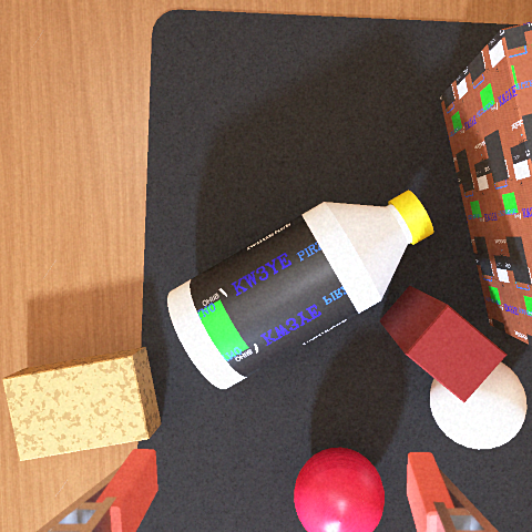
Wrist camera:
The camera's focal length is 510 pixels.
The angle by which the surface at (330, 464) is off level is 67 degrees.
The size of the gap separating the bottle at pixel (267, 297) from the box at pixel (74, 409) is 0.04 metres.
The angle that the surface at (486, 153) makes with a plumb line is 0 degrees.
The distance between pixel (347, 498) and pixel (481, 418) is 0.09 metres.
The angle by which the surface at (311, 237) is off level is 34 degrees.
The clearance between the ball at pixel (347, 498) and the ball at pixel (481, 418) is 0.05 metres.
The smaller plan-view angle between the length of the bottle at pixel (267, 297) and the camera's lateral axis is 30 degrees.
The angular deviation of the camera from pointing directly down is 6 degrees.
